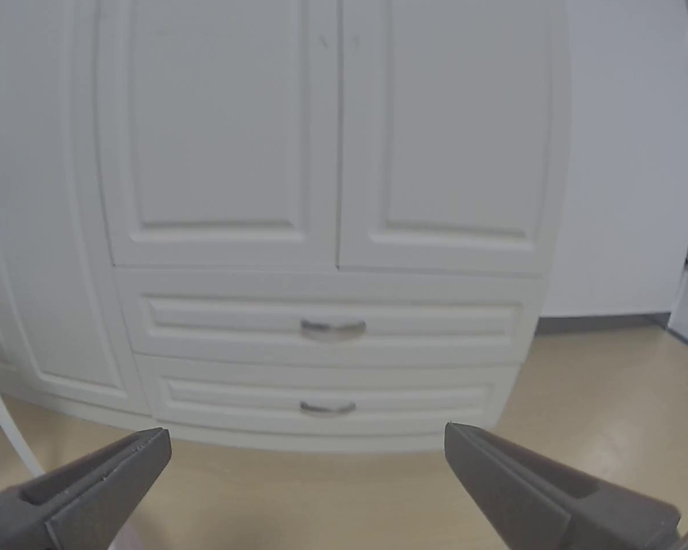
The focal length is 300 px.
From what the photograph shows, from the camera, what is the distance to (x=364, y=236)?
1.503 feet

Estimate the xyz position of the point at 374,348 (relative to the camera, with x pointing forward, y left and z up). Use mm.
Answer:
(522, -56, -129)

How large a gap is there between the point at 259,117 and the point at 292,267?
23.2 cm

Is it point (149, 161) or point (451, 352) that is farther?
point (451, 352)

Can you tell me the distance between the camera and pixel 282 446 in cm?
60.6

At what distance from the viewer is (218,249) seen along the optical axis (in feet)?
1.457

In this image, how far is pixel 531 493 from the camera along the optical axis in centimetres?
5.3

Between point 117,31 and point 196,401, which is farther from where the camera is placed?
point 196,401

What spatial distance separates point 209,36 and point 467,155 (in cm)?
42.3

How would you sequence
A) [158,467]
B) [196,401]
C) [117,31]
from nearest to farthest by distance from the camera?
[158,467], [117,31], [196,401]

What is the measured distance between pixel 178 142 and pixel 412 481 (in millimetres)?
789

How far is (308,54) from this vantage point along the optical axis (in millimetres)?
364

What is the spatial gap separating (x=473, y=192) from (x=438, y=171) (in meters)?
0.067

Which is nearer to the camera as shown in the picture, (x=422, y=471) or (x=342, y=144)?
(x=342, y=144)

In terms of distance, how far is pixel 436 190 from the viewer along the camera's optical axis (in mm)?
445

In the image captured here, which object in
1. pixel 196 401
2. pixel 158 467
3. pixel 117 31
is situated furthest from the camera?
pixel 196 401

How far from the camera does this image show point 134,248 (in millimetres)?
429

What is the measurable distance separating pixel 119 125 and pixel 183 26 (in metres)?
0.184

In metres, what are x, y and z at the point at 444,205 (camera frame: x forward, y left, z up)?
(0.453, -0.158, 0.108)

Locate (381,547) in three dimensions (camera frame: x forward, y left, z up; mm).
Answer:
(422, -86, -491)

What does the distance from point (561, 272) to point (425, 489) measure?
40.79 inches

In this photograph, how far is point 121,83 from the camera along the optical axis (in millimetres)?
338

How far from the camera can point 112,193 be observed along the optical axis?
39.5cm
